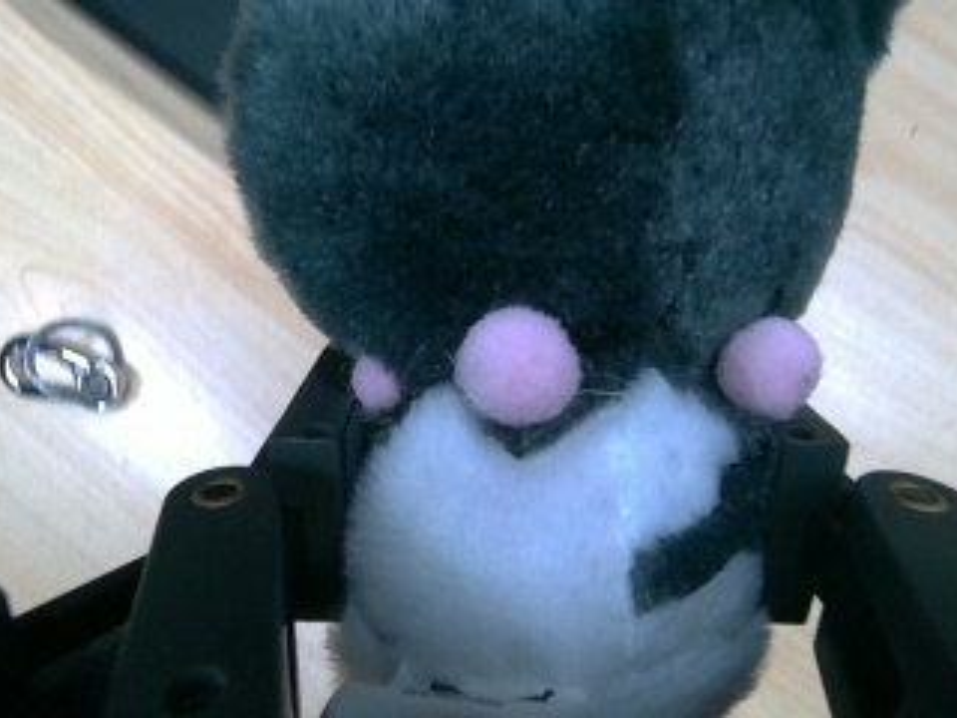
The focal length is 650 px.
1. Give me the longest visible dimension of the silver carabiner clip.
Approx. 0.048 meters.
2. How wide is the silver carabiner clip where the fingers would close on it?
Approx. 0.032 meters.
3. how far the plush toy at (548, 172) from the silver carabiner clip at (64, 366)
Approx. 0.249 meters.
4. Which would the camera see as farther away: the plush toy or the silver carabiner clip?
The silver carabiner clip.
